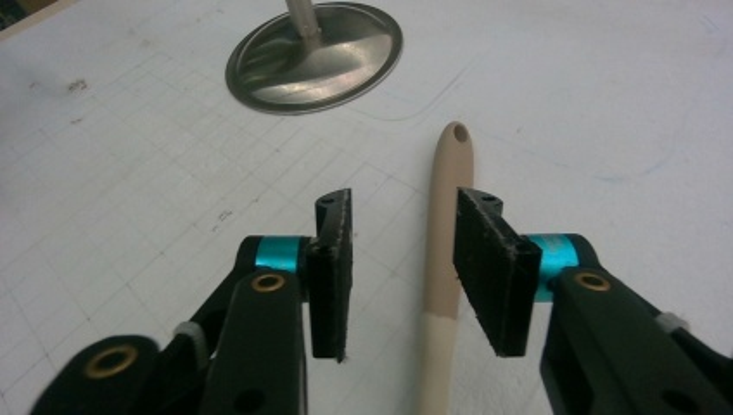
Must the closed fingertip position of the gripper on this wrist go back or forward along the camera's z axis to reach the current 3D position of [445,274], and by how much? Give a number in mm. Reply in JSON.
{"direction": "forward", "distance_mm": 67}

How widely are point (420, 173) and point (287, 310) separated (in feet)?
0.562

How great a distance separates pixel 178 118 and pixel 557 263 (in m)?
0.292

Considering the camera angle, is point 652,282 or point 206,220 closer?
point 652,282

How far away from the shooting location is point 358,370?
0.547ft

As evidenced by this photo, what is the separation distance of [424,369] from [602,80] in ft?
0.706

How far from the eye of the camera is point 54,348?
0.195 metres

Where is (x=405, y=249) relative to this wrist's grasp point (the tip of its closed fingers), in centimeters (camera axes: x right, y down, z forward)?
(1.2, 1.6, 8.4)

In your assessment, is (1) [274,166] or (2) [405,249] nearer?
(2) [405,249]

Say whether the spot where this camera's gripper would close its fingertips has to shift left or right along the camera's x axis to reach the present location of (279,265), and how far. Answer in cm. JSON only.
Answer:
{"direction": "left", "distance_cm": 2.7}

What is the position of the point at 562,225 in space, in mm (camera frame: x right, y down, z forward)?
(100, 10, 190)

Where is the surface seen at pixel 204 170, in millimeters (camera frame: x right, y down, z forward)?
(-108, -25, 252)

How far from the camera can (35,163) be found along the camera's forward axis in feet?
0.935

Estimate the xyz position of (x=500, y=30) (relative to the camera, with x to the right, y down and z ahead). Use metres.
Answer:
(0.104, -0.137, 0.290)

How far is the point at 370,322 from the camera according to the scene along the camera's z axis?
178mm

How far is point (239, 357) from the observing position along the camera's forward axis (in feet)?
0.173

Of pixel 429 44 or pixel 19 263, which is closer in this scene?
pixel 19 263

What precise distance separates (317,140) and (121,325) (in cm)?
15.4

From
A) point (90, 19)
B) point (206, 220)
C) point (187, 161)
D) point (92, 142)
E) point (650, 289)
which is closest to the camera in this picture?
point (650, 289)

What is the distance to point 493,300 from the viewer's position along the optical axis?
0.268ft

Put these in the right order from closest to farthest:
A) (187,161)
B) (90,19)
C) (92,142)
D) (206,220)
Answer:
(206,220)
(187,161)
(92,142)
(90,19)

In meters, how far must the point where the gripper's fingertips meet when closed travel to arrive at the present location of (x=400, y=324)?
0.080

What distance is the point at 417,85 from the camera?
10.54 inches

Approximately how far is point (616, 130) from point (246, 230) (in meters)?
0.224

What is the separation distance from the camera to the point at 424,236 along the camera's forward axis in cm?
19.9

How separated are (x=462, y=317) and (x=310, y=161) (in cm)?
13.3

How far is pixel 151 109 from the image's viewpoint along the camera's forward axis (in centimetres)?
30.1
